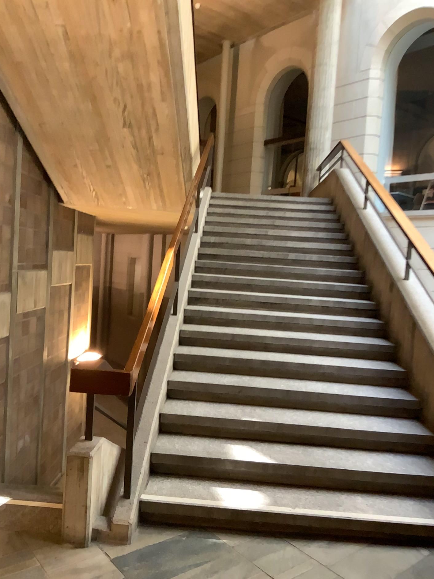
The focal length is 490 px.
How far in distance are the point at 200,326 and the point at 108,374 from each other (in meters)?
2.04

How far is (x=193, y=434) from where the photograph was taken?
347 centimetres

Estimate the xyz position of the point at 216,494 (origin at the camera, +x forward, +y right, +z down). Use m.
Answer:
(2.99, 0.00, 1.24)

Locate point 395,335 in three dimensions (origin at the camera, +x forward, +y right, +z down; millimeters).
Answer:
(4358, 1582, 410)

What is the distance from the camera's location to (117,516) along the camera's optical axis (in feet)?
9.27

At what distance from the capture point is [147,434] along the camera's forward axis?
128 inches

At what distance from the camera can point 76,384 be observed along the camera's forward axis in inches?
103

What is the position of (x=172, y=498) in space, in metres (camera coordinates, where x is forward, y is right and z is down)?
(2.90, -0.26, 1.23)

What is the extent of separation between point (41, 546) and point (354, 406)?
2.33 meters

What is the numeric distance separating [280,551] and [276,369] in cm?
156

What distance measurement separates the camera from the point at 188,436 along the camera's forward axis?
3445 mm

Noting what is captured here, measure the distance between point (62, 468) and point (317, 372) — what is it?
86.3 inches

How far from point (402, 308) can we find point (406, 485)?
1.59 m

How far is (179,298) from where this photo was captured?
4.21 meters

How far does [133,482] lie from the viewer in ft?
9.82

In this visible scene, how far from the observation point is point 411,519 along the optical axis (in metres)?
2.82

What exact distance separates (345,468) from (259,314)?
1849 millimetres

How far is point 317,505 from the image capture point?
2.93 meters
